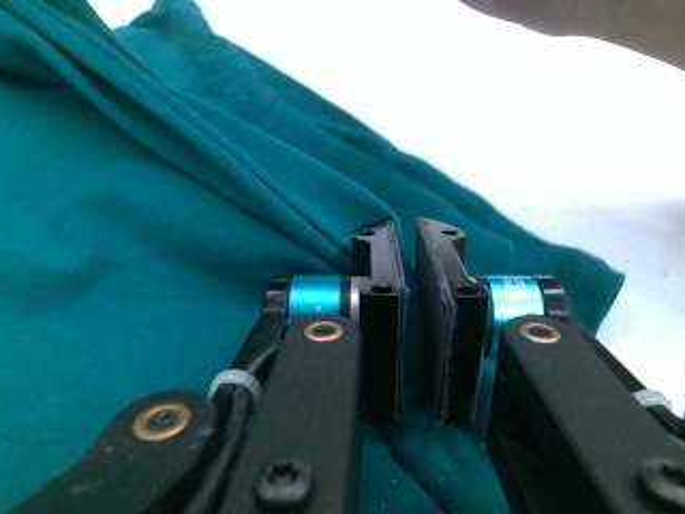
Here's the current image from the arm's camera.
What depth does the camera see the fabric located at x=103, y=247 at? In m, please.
Approx. 0.131 metres

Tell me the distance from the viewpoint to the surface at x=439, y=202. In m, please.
Approx. 0.168 metres

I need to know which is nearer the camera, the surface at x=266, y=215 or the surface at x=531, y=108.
The surface at x=266, y=215

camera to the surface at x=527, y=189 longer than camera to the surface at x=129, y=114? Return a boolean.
True

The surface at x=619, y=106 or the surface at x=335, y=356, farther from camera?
The surface at x=619, y=106

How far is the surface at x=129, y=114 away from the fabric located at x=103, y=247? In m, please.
Approx. 0.051 metres

